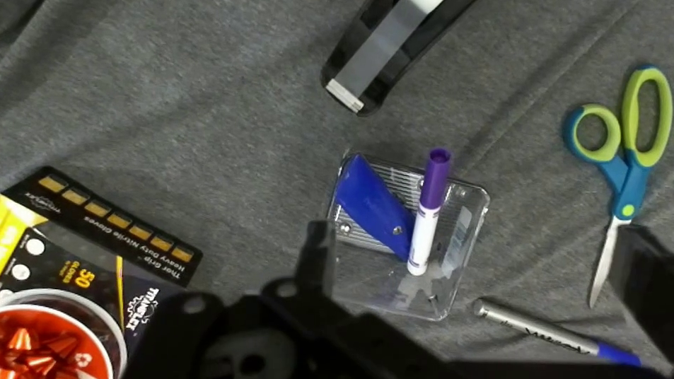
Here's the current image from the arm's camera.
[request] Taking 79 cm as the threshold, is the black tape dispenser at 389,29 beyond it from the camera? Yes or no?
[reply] No.
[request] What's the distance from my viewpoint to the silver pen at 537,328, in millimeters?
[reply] 439 mm.
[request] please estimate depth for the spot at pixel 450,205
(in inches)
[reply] 14.1 in, roughly.
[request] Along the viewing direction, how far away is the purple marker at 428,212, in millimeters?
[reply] Maybe 332 mm.
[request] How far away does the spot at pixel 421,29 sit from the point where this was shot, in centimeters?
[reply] About 32.7 cm.
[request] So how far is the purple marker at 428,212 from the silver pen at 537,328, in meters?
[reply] ~0.190 m
